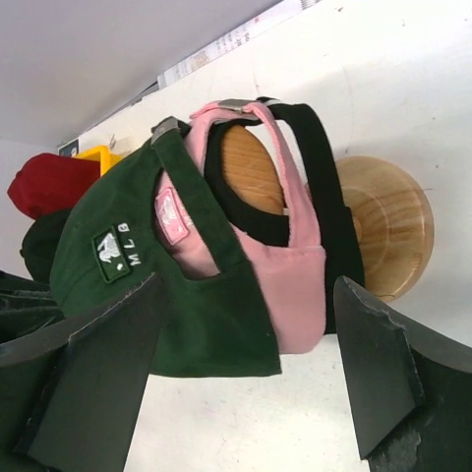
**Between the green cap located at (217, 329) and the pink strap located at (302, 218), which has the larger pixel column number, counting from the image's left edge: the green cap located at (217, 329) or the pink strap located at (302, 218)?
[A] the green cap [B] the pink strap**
[B]

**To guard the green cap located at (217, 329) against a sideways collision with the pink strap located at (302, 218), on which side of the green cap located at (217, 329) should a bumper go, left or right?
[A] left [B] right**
[B]

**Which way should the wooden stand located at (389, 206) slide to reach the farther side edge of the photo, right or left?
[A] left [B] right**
[A]

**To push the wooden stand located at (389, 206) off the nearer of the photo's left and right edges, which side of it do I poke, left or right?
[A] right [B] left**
[B]

